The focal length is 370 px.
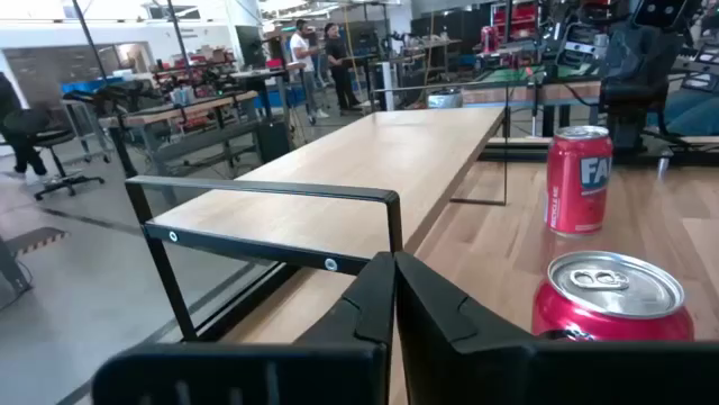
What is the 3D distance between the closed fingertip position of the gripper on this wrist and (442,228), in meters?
0.406

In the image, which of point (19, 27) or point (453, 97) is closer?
point (453, 97)

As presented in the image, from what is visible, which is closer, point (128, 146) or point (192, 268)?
point (192, 268)

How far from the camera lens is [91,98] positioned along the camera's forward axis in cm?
325.8

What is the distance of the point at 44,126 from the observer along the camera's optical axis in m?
3.743

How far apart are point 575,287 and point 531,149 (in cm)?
62.4

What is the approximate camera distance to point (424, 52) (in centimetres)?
454.1

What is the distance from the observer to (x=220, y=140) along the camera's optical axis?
3.629 metres

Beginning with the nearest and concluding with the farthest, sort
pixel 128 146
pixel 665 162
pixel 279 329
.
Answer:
1. pixel 279 329
2. pixel 665 162
3. pixel 128 146

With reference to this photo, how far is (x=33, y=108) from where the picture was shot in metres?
3.672

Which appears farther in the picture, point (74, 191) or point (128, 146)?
point (74, 191)

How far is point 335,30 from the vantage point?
180.84 inches

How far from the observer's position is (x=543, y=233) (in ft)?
1.497

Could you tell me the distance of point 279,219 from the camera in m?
0.234

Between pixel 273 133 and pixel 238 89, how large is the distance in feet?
3.003

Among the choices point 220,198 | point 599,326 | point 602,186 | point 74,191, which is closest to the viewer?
point 599,326

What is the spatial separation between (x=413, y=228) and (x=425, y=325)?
13.1 centimetres

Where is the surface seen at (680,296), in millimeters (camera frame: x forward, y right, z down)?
(156, 138, 39)

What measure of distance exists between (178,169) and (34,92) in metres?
1.914

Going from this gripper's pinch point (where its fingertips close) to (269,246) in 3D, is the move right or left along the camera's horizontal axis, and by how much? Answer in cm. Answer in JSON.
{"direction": "left", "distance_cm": 6.3}

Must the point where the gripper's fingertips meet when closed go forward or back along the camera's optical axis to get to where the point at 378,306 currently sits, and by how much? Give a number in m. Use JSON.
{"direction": "back", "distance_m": 0.039}

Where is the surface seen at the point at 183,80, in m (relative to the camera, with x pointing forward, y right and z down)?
(3.879, -1.915, -1.348)

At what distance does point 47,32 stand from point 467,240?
5.139 metres

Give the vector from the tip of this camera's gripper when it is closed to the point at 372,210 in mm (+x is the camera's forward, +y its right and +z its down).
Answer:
(118, -4, -16)

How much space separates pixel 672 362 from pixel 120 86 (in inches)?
156.22

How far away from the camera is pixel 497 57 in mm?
1949

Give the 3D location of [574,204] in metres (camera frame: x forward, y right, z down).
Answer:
(0.417, 0.245, -0.002)
